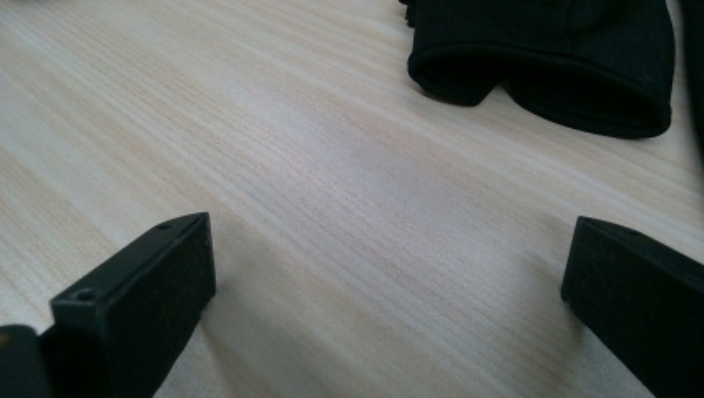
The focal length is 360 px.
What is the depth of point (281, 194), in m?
0.110
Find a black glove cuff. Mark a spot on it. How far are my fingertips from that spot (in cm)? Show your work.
Where the fingertips would meet: pixel (379, 226), depth ≈ 11.2 cm
Black glove cuff: pixel (550, 57), depth ≈ 10.7 cm
Forward = object depth - fingertip depth = 10.7 - 11.2 = -0.5 cm
Right of the fingertips ≈ 5.1 cm
Down from the fingertips ≈ -5.1 cm
Straight-line distance = √(forward² + right² + down²) = √((-0.5)² + 5.1² + (-5.1)²) = 7.2 cm
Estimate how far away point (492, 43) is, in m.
0.109
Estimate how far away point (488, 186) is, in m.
0.111
